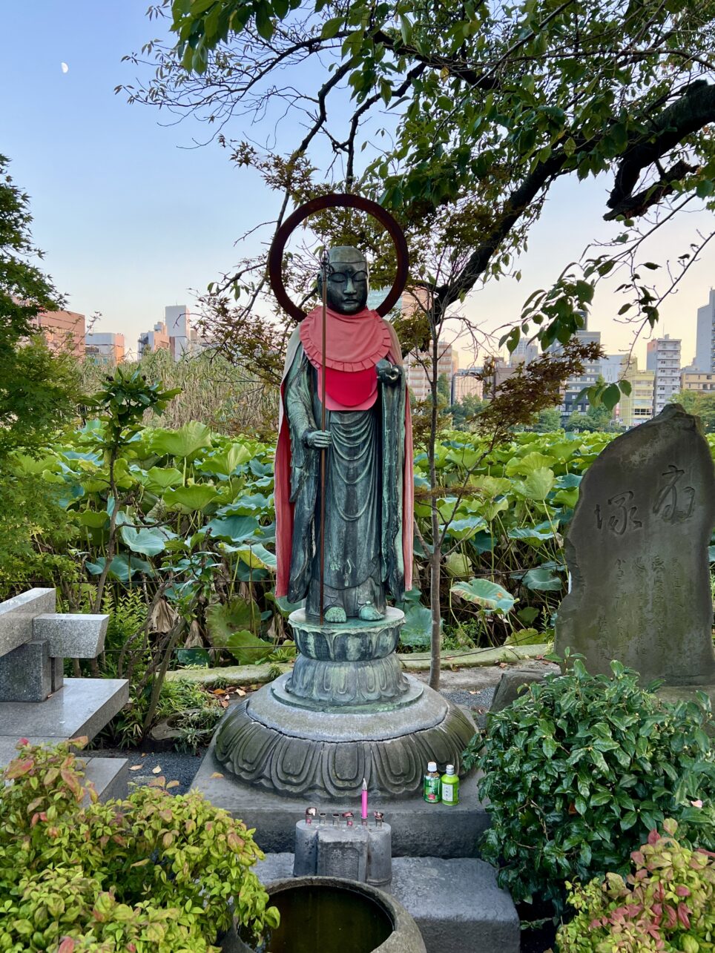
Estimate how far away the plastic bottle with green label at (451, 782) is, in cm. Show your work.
Edges: (450, 764), (450, 806)
Physical size ≈ 19.1 cm
Size in the image = 806 - 764 = 42 px
Focal length ≈ 700 px
Depth = focal length * physical size / size in the image = 700 * 19.1 / 42 = 318.3 cm
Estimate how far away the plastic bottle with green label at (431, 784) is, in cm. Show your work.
Edges: (431, 761), (431, 803)
Physical size ≈ 19.3 cm
Size in the image = 803 - 761 = 42 px
Depth = focal length * physical size / size in the image = 700 * 19.3 / 42 = 321.7 cm
